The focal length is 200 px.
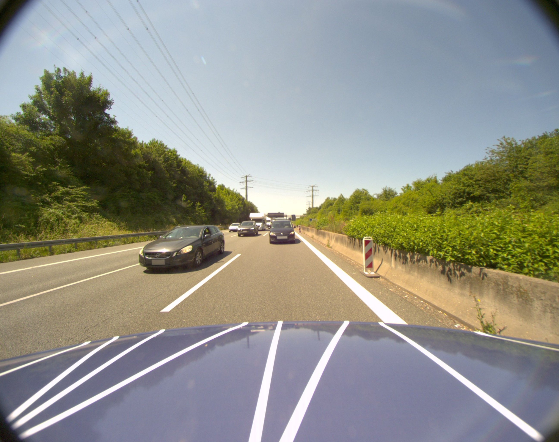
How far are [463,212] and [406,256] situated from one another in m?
34.4

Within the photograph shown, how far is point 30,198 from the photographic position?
14986mm

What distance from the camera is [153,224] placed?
1016 inches

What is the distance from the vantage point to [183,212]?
123 feet

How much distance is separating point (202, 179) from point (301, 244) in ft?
149

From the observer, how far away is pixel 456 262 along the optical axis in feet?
9.28

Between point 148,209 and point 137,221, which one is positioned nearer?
point 137,221

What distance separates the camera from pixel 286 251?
10575mm

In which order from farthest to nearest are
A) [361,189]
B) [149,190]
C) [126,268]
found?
[361,189] > [149,190] > [126,268]

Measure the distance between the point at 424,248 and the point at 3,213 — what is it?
21.8 metres

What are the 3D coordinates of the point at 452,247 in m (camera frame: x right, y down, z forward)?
(2.75, 0.39, 3.15)

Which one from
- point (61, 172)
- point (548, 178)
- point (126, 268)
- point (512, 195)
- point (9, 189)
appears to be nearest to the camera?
point (126, 268)

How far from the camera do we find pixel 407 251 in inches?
157

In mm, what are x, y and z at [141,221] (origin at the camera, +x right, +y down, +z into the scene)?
(-17342, -194, 24401)

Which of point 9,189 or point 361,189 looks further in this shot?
point 361,189

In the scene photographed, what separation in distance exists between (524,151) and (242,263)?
36612mm

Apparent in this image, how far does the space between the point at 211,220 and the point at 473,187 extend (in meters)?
46.2

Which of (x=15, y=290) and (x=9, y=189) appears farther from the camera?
(x=9, y=189)

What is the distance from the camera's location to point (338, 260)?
7941 mm

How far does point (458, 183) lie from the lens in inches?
1172

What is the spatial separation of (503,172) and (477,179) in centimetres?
258

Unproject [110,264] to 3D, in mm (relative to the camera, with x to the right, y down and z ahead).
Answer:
(-7214, 1763, 8350)

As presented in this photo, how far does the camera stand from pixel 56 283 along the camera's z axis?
19.2 ft
